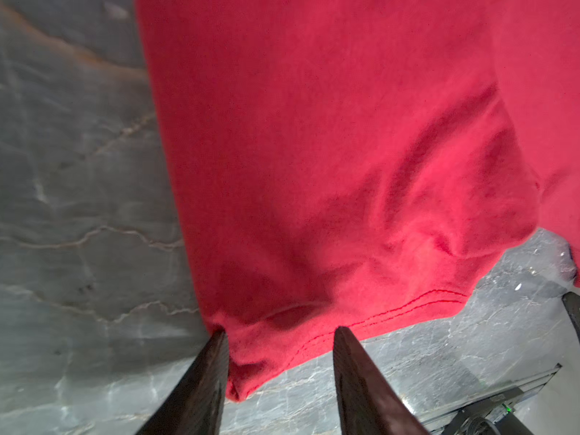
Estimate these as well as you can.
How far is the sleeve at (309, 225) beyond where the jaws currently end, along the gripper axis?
Estimated 0.5 in.
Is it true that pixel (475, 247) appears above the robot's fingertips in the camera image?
Yes.
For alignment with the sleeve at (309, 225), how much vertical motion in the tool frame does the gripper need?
The sleeve at (309, 225) is 1.8 in up.
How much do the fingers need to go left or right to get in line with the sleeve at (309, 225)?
It's 0.4 in right.
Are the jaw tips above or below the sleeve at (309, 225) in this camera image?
In the camera image, the jaw tips are below the sleeve at (309, 225).
